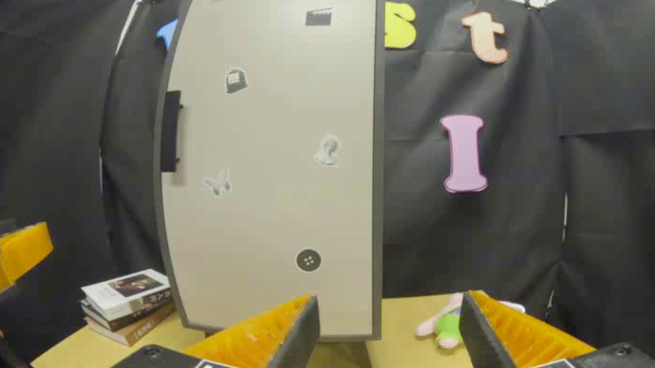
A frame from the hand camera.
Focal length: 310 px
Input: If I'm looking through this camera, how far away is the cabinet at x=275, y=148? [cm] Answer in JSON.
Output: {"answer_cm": 48}
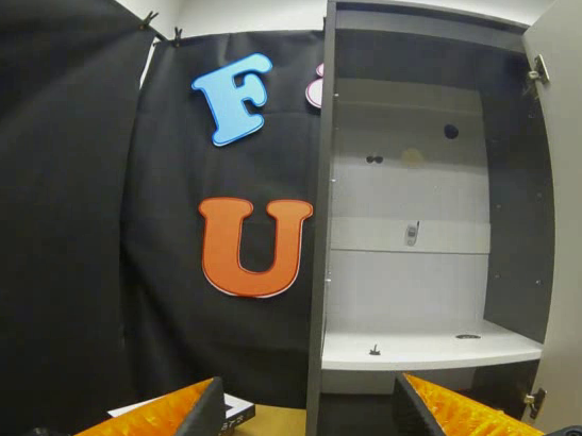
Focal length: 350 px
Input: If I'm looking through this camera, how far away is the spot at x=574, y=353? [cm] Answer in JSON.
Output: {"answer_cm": 29}
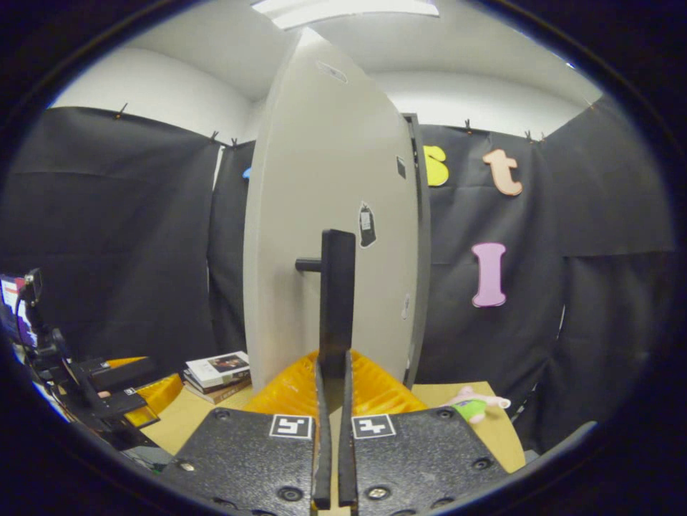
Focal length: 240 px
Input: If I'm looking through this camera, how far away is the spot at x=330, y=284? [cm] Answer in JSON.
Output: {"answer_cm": 12}
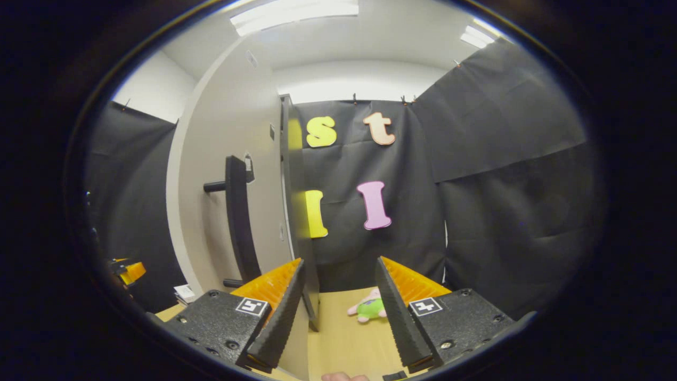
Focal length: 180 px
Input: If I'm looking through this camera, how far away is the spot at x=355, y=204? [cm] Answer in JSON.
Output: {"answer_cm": 95}
